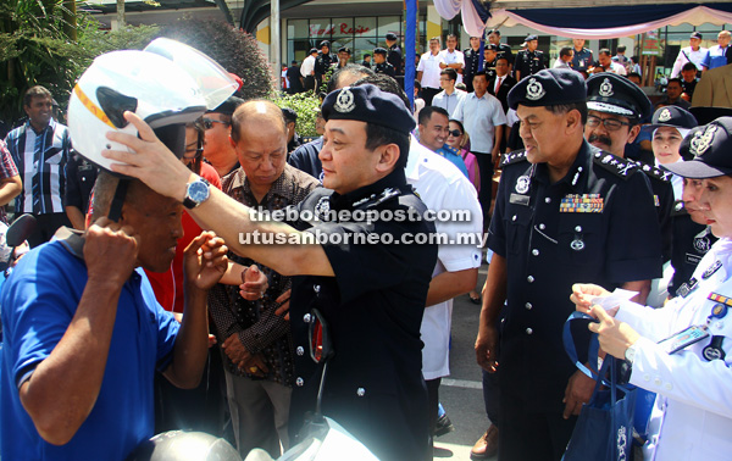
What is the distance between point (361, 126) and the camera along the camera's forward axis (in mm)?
1971

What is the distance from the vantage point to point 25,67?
7875 mm

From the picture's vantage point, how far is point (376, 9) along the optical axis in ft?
77.5

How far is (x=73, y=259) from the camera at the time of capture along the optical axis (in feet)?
5.11

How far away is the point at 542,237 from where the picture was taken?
2.77 metres

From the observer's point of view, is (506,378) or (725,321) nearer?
(725,321)

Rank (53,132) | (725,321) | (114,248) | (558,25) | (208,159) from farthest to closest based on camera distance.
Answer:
1. (558,25)
2. (53,132)
3. (208,159)
4. (725,321)
5. (114,248)

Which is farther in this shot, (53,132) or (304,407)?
(53,132)

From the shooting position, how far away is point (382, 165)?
6.60 feet

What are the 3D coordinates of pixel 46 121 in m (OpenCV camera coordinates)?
(-3.57, -1.22, 6.45)

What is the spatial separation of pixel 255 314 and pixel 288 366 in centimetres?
31

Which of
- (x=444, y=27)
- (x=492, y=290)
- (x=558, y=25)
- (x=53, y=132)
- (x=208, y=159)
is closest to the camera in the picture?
(x=492, y=290)

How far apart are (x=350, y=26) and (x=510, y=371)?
23704 mm

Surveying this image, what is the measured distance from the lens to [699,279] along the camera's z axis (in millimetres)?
2074

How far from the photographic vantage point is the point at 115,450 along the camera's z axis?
5.14 ft

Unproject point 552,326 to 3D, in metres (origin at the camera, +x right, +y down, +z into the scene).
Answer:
(0.88, 0.45, 2.73)

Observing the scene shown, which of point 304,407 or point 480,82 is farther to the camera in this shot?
point 480,82

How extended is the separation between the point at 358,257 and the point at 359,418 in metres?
0.56

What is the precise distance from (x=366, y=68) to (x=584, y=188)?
1.58 meters

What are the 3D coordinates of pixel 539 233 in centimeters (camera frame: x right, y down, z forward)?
(84, 1, 277)

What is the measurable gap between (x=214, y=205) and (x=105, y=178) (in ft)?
1.05

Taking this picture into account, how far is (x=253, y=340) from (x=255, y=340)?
13 mm

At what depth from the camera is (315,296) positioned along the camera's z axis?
6.61 ft
